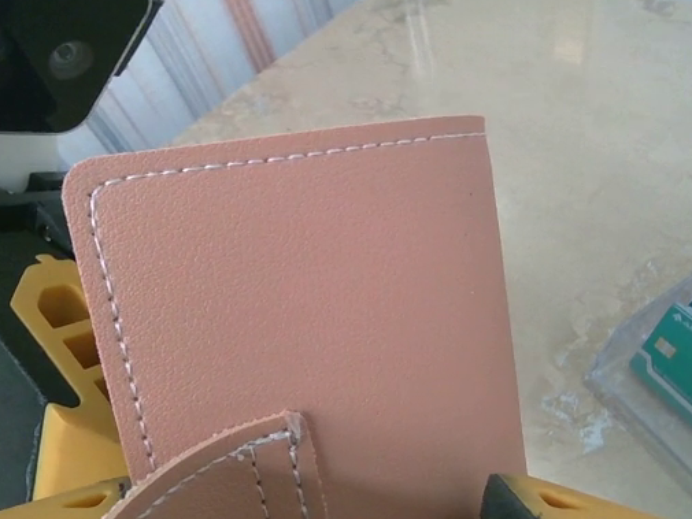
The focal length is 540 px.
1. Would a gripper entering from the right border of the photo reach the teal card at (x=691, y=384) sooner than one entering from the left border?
yes
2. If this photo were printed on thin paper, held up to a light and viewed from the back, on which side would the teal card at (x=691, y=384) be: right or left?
left
